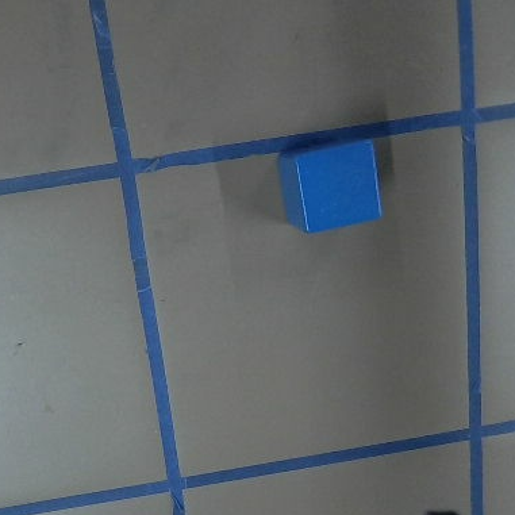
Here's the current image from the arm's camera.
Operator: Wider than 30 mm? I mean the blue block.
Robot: Yes.
